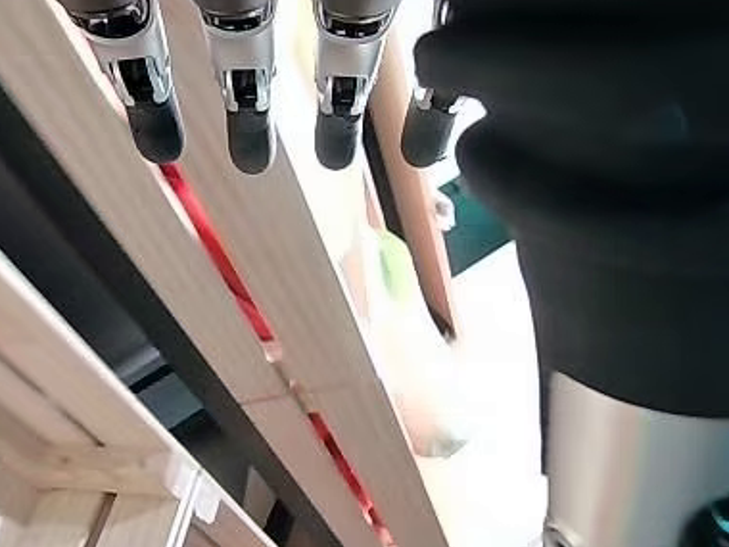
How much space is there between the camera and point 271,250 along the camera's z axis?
1.273 feet

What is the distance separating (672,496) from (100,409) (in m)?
0.396

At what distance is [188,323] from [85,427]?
0.111 m

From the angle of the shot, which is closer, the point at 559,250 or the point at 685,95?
the point at 685,95

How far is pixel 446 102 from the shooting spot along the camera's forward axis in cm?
14.0

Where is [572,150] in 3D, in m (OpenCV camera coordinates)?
(0.021, -0.013, 0.066)

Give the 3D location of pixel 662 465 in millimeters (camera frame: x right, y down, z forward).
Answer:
(45, 30, 98)

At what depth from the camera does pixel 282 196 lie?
1.180ft

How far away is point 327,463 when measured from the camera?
597 mm

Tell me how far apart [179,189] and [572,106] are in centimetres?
33.2

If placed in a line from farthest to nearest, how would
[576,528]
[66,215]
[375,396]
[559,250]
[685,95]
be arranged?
[375,396] → [66,215] → [576,528] → [559,250] → [685,95]

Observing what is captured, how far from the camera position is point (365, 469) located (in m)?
0.602

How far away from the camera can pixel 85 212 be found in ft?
1.180

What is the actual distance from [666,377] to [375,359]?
1.286 ft

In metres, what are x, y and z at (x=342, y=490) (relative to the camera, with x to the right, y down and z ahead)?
(-0.025, 0.233, 0.636)

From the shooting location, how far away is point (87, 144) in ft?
1.069

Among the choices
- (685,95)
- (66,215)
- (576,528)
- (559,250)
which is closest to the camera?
(685,95)

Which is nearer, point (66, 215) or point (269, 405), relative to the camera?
point (66, 215)

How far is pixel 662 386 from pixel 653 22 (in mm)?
50

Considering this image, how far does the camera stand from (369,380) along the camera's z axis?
1.599 ft

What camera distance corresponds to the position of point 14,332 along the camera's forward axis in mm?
353

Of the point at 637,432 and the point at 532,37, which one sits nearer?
the point at 532,37

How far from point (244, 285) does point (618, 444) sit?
1.091 feet
